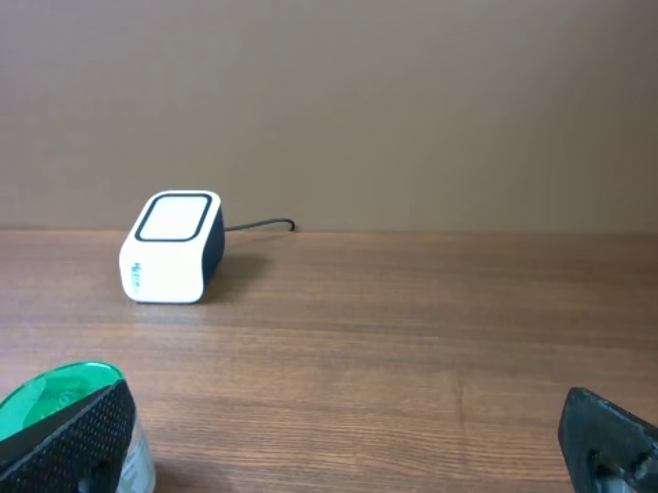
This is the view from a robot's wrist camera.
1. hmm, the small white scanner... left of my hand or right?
Left.
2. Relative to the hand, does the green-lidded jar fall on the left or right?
Left.
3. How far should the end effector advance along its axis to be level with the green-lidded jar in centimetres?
Approximately 12.2 cm.
